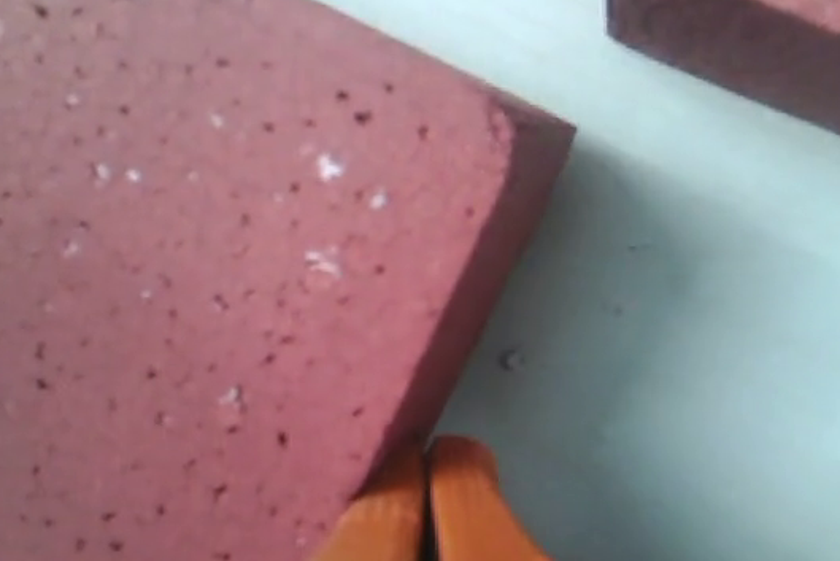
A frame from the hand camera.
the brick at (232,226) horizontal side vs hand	Left
